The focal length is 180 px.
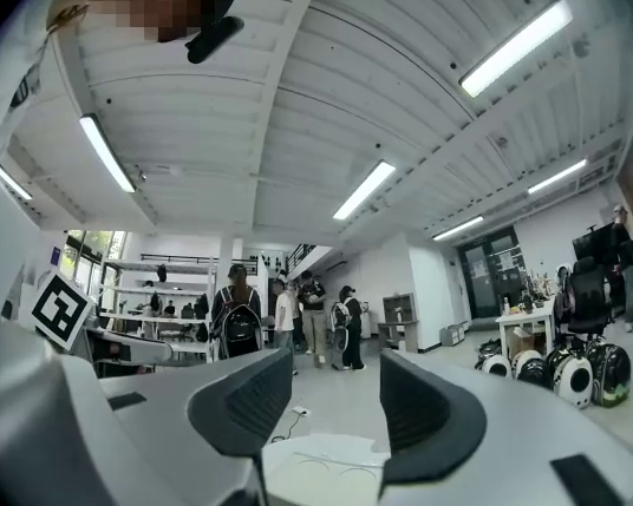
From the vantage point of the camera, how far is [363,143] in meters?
1.957

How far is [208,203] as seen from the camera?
2.855 m

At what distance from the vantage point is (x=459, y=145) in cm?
164.8

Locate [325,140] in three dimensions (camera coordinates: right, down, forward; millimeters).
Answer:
(86, -1333, 1934)

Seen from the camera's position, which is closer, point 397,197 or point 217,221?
point 397,197

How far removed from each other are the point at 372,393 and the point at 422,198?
3405mm

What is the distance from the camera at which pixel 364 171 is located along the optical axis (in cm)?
242.1

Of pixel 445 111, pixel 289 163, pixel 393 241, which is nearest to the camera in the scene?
pixel 445 111

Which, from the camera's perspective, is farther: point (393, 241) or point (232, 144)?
point (393, 241)

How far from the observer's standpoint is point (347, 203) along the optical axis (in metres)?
2.391

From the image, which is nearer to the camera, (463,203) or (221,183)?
(221,183)

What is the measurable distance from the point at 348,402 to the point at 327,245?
3.328 meters

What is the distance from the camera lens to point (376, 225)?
13.281 feet

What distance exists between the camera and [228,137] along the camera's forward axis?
5.739 ft

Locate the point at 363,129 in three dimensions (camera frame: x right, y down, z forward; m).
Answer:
(0.502, -1.418, 1.766)

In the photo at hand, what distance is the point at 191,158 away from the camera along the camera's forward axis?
1.920 meters

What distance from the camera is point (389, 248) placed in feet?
14.857

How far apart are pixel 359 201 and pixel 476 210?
10.183 ft

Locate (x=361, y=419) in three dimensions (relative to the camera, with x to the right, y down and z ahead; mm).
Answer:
(421, 1662, 1325)

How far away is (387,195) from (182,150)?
3.043 m

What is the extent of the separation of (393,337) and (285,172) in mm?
4103

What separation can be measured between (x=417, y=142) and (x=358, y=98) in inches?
38.42

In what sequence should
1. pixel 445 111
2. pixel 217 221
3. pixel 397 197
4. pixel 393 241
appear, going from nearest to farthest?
1. pixel 445 111
2. pixel 397 197
3. pixel 217 221
4. pixel 393 241
